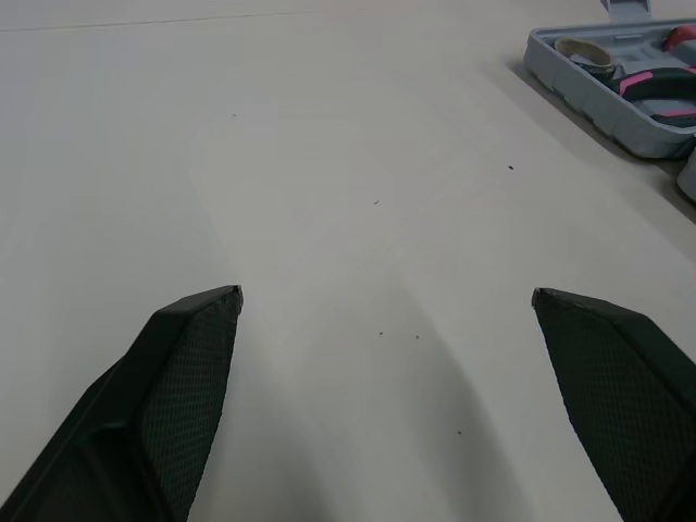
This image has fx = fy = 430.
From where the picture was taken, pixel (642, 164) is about 22.5 cm away.
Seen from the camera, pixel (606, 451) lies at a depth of 7.4 cm.
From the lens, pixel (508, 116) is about 24.9 cm away.
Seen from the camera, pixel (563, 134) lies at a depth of 24.0 cm.
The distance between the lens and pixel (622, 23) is 30.1 cm.
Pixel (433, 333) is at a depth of 14.3 cm.
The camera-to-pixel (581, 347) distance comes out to 8.2 cm.
